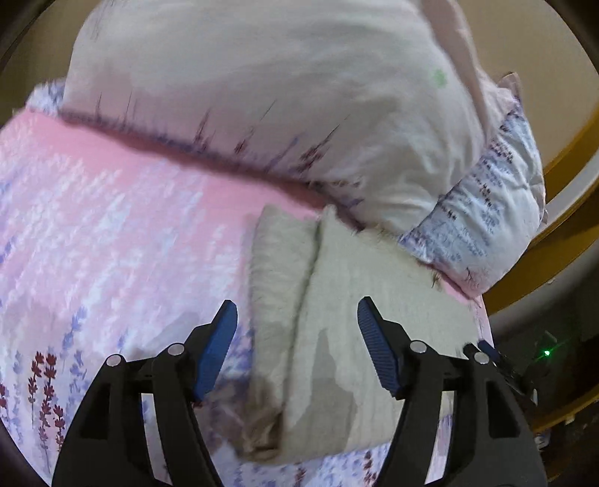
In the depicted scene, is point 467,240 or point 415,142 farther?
point 467,240

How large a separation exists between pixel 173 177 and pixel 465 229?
44.4 cm

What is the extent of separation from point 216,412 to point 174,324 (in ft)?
0.207

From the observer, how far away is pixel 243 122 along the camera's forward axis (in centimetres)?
16.8

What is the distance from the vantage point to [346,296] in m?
0.215

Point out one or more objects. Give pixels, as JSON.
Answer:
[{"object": "bedsheet", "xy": [94, 225]}]

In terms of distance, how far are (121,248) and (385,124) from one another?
23.4 cm

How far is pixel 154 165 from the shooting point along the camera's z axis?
174 mm

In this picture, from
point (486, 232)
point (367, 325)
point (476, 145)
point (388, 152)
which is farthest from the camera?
point (486, 232)

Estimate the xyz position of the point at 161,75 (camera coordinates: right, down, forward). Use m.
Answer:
(-0.106, -0.130, 0.119)

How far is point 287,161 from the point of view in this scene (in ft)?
0.708

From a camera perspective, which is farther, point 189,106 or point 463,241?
point 463,241

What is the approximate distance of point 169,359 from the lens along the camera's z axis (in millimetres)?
69

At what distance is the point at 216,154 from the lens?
0.202 m

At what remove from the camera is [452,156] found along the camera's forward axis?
21.8cm

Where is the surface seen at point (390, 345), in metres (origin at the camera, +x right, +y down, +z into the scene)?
(0.036, 0.040, 0.080)

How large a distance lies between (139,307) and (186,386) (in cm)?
8.3

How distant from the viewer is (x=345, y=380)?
0.164 m
